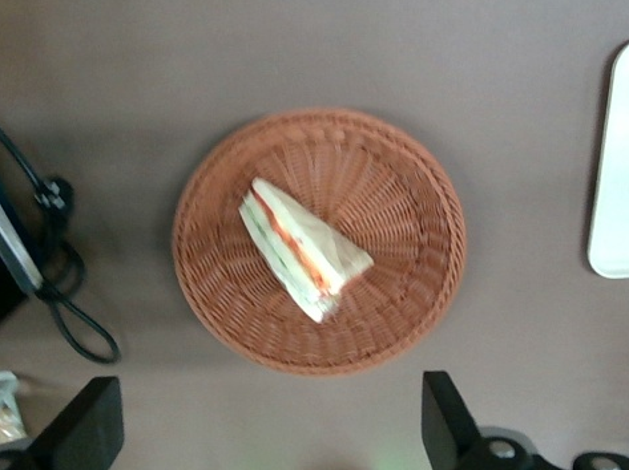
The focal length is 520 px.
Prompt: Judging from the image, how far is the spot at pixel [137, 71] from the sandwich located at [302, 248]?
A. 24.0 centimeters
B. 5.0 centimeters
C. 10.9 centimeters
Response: A.

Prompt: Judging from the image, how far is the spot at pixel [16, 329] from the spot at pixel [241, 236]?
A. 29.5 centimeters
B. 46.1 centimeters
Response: A.

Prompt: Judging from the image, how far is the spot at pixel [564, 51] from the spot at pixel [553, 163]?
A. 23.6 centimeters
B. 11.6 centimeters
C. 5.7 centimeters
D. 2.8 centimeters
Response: B.

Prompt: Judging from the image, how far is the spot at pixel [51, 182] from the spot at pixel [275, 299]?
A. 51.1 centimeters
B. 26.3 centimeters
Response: B.

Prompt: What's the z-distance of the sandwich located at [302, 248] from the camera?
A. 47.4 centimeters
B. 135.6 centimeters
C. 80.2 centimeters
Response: A.

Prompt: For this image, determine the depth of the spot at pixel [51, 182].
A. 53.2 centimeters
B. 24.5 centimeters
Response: A.

